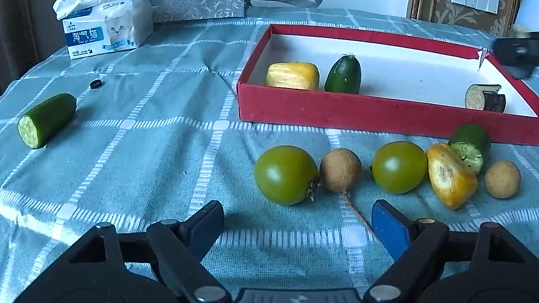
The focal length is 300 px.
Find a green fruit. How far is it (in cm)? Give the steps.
Position in the image: (285, 172)
Edges: (258, 187), (314, 162)
Size in pixels = sqrt((314 - 258)**2 + (187 - 162)**2) = 61 px
Physical size ~ 3.4 cm
Depth = focal length * physical size / size in pixels = 300 * 3.4 / 61 = 16.7 cm
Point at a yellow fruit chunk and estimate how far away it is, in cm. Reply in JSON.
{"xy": [452, 181], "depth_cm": 15.4}
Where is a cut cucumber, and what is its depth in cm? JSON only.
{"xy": [46, 118], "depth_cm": 19.4}
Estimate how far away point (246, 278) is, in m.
0.131
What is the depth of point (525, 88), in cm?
27.5
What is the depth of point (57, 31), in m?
0.730
